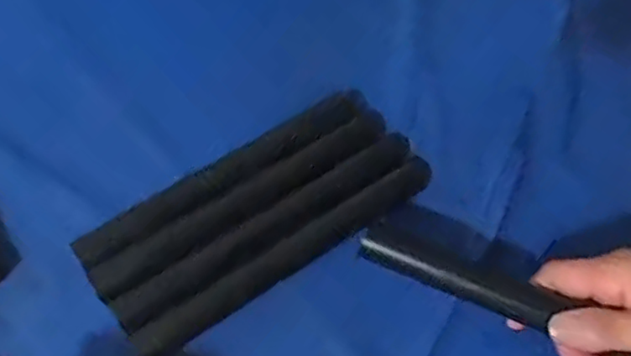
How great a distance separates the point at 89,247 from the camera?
16.67 inches

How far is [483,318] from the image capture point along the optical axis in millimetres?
412

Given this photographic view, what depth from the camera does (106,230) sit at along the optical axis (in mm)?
430

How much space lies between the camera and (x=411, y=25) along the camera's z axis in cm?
56.7

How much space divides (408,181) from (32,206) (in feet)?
0.878

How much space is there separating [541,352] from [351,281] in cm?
12.5

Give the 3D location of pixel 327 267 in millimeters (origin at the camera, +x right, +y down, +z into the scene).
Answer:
(8, 59, 431)

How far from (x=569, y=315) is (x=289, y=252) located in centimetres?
17.5

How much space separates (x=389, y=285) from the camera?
42.4 centimetres

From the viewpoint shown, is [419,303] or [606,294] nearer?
[606,294]

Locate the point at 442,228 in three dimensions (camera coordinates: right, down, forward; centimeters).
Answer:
(8.9, 3.5, 45.5)

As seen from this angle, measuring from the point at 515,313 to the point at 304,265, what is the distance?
0.136 metres

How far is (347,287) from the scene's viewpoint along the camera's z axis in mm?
427

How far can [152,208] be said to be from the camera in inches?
17.41

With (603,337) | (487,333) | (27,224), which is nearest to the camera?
(603,337)

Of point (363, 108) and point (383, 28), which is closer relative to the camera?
point (363, 108)

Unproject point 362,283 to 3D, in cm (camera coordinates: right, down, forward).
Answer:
(3.0, 6.9, 42.7)

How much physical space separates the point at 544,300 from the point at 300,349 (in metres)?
0.153

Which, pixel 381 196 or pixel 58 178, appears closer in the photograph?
pixel 381 196

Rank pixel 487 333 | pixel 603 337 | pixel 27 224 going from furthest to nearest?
1. pixel 27 224
2. pixel 487 333
3. pixel 603 337

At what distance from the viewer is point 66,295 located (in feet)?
1.442

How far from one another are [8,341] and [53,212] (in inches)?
3.68

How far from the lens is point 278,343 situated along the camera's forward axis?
412 millimetres
